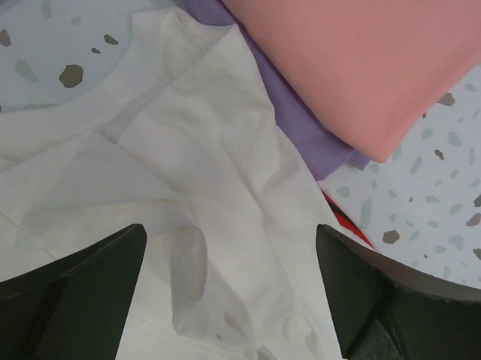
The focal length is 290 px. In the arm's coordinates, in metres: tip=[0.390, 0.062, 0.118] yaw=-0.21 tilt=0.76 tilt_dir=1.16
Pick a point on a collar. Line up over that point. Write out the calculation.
Collar: at (188, 187)
Where the gripper would land: (211, 198)
Offset right in the picture ~ -0.019 m
Offset up in the picture ~ 0.009 m
Picture right, in the arm's axes = (cos(yaw), sin(yaw)) = (cos(-0.21), sin(-0.21)) = (0.978, -0.208)
Picture up, in the arm's axes = (-sin(yaw), cos(yaw)) = (0.208, 0.978)
Move = offset right * picture right + offset up * picture up = -0.019 * (0.978, -0.208) + 0.009 * (0.208, 0.978) = (-0.017, 0.013) m
Target = tip + move = (0.390, 0.062) + (-0.017, 0.013) = (0.373, 0.075) m
Distance to move = sqrt((-0.017)**2 + 0.013**2) = 0.021 m
Lined up to begin with (within 0.02 m)? 0.021 >= 0.02, so no
